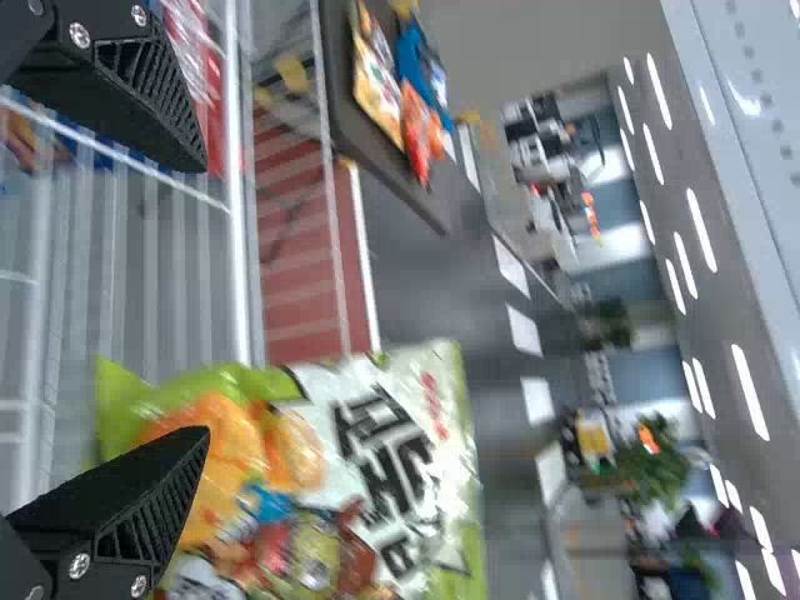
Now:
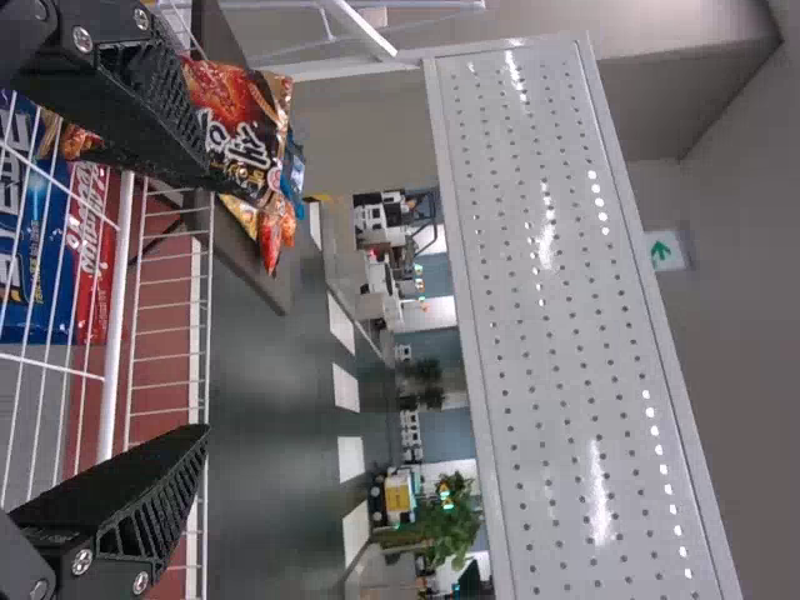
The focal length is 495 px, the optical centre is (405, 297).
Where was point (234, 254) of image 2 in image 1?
[378, 161]
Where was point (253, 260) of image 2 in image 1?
[402, 173]
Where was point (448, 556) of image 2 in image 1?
[656, 499]
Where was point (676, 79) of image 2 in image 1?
out of view
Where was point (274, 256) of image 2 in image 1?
[425, 167]
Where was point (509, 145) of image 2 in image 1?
out of view
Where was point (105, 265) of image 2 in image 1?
[213, 89]
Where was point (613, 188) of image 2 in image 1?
out of view
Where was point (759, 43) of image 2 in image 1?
out of view
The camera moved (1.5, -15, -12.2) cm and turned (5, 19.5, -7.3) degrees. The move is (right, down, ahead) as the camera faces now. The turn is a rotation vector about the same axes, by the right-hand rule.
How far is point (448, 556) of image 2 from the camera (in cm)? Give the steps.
Same point in image 1: (656, 499)
Lens distortion: small
With the camera's turn undone = (656, 499) rotated by (-5, -19.5, 7.3) degrees = (448, 548)
Disparity in y = 548 - 556 = -8 px, too small to triangulate
Estimated depth ≈ 673.0 cm
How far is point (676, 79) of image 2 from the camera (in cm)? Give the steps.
Same point in image 1: out of view, so can't triangulate
Estimated depth ≈ 193.7 cm
